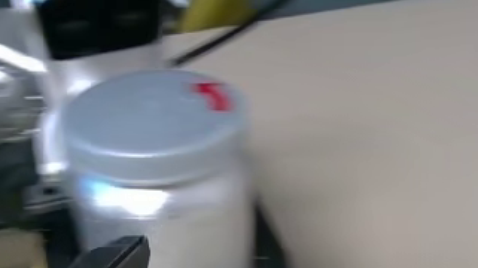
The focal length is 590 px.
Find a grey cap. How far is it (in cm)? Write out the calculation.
Pixel: (154, 127)
Endpoints: (63, 128), (244, 128)
Apparent size = 244 - 63 = 181 px
Physical size ≈ 4.5 cm
Distance from the camera = focal length · physical size / apparent size = 590 · 4.5 / 181 = 14.7 cm
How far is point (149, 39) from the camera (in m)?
0.19
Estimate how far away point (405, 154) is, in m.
0.43
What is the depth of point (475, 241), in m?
0.35
